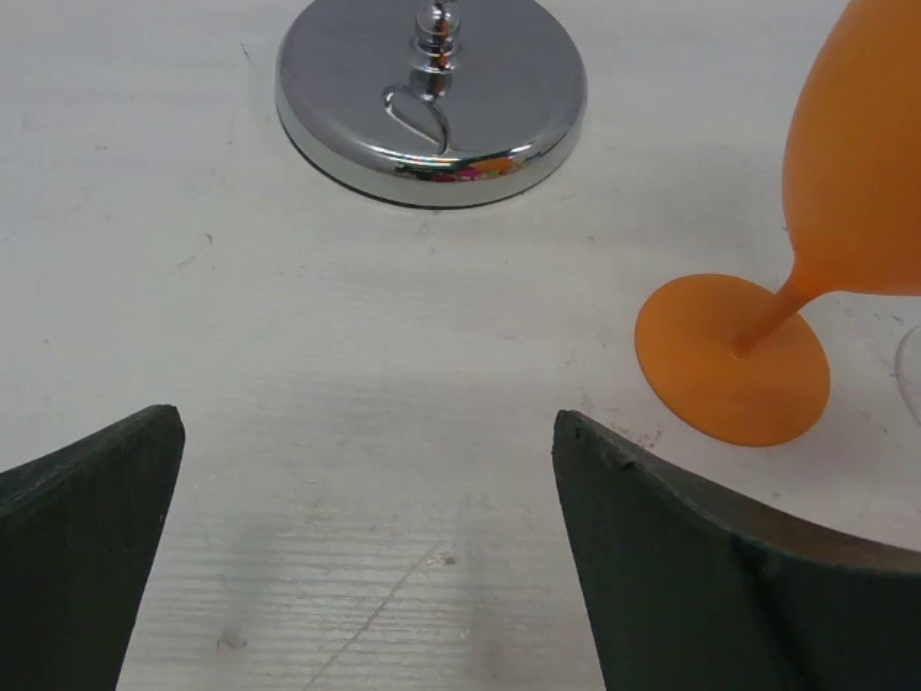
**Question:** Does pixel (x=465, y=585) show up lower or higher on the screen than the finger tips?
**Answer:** lower

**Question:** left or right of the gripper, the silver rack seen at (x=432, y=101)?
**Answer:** right

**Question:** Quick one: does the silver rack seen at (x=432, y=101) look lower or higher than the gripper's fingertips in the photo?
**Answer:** higher

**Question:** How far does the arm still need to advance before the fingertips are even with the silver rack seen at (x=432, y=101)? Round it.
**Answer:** 7 inches

